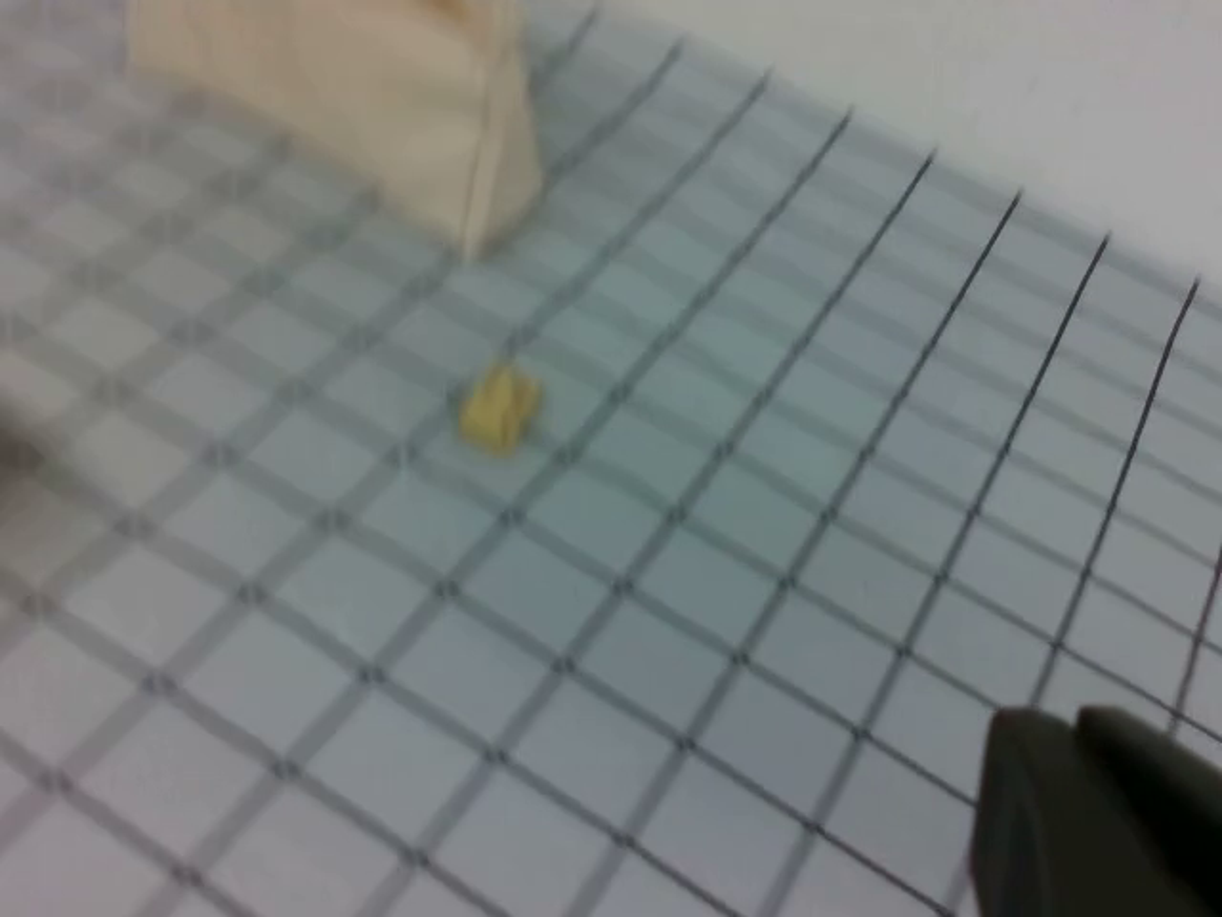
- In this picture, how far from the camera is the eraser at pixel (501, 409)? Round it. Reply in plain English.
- The camera is 42 cm from the eraser at pixel (501, 409).
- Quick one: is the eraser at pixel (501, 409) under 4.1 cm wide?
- yep
